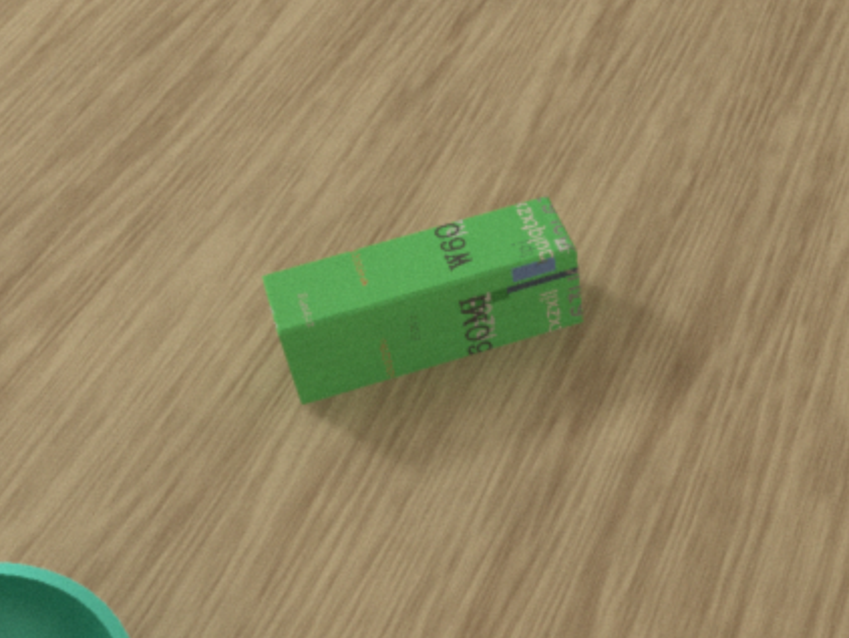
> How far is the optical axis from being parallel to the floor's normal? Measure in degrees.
47°
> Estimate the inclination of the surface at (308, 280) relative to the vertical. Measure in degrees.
90°
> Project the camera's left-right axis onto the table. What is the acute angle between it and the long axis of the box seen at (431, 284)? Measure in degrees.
15°
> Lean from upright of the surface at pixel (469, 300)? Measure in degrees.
0°
